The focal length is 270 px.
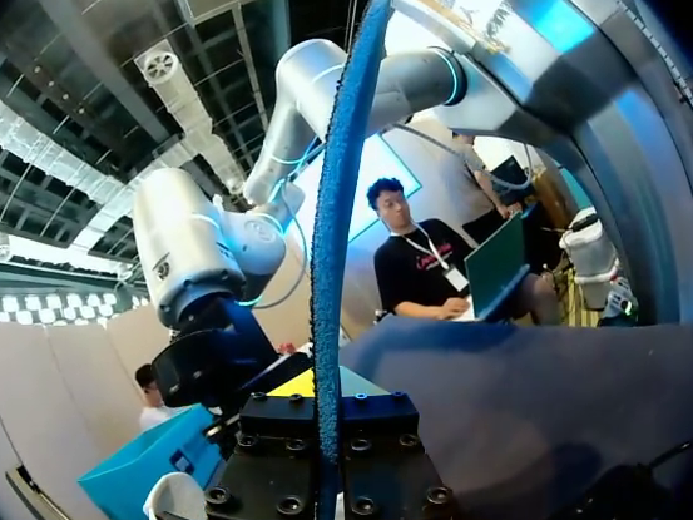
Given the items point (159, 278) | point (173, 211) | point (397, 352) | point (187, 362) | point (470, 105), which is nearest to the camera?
point (187, 362)

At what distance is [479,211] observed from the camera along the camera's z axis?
2331 millimetres

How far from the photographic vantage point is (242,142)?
5071 millimetres

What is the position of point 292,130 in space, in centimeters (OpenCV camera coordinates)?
(-9.1, -22.5, 41.5)

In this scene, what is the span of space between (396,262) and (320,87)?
105.1 cm

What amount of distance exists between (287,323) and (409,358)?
6.416 feet

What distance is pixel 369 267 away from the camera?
2.172 metres

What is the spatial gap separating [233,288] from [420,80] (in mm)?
415

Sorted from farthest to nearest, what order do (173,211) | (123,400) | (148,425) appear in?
(123,400) > (148,425) > (173,211)

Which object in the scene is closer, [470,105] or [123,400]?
[470,105]

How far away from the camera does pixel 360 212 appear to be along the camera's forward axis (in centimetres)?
182.9

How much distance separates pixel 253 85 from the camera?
3946 millimetres

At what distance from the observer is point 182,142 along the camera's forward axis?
3.600m

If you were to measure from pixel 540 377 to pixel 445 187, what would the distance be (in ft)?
7.901

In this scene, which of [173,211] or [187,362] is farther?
[173,211]

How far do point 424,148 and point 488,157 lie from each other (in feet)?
2.765

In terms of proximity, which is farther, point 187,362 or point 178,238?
point 178,238

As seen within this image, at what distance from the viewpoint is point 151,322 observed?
214.1cm

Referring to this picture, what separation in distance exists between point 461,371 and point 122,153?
538.3 centimetres

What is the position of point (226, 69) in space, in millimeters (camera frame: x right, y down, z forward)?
(-2041, -3387, 3413)

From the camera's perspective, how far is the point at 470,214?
91.56 inches

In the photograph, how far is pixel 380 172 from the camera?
5.591 ft

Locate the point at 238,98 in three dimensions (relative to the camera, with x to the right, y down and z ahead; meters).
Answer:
(-2.026, -3.158, 4.130)
